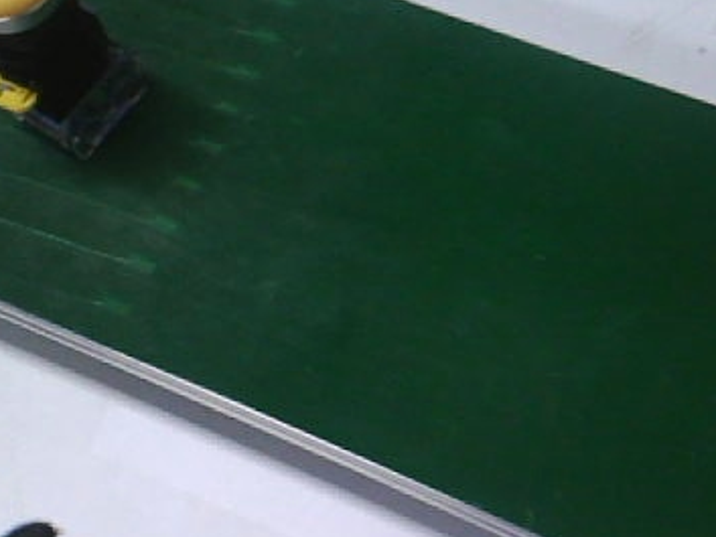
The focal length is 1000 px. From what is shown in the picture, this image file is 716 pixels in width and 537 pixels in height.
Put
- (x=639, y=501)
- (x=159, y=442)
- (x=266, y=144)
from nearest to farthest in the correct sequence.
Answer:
(x=639, y=501)
(x=266, y=144)
(x=159, y=442)

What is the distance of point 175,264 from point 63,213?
1.53 inches

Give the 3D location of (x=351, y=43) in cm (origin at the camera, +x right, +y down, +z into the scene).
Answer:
(-0.2, -7.3, 32.9)

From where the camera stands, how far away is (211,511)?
34.3 cm

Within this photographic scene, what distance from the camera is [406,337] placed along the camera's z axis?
0.289m

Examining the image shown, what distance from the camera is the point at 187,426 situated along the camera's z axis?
1.166 ft

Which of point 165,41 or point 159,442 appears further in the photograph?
point 159,442

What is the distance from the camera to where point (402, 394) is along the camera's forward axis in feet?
0.927

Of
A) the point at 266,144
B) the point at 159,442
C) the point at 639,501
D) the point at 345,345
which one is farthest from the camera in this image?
the point at 159,442

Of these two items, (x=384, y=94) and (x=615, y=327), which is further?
(x=384, y=94)

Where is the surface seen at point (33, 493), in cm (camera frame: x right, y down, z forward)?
(-11.2, 7.8, 34.9)

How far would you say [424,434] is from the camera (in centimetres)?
27.8

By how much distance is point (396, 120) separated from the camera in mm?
317

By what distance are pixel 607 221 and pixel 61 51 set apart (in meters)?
0.164

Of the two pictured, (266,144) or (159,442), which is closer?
(266,144)

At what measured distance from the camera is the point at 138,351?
291mm

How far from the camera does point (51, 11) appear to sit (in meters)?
0.267

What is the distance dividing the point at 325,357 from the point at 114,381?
110 mm

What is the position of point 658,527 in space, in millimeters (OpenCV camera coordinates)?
(81, 70, 265)

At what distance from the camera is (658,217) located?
30.0 cm

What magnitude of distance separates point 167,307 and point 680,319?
0.492 ft

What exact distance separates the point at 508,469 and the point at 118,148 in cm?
15.5

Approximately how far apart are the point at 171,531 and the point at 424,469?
0.366 feet
